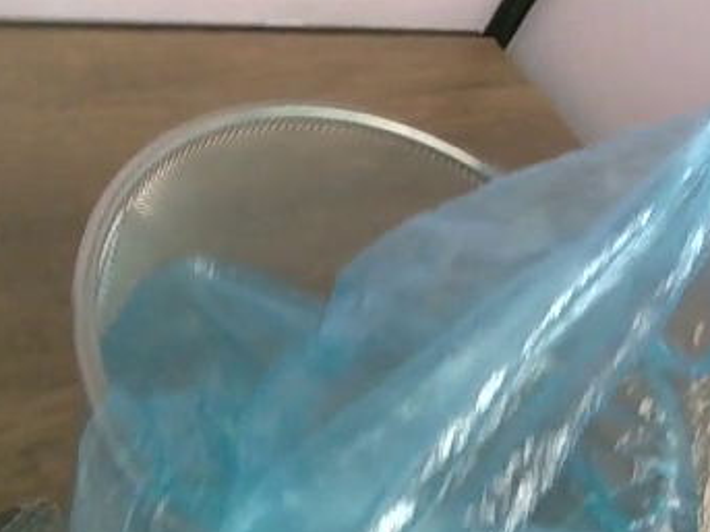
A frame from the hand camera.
(1) Where in the image do you see the bag, and how far from the camera (in cm)? (Use "None" if it's out of view.)
Solution: column 551, row 371, 21 cm
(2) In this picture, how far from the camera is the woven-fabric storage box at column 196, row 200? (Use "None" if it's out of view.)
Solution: None
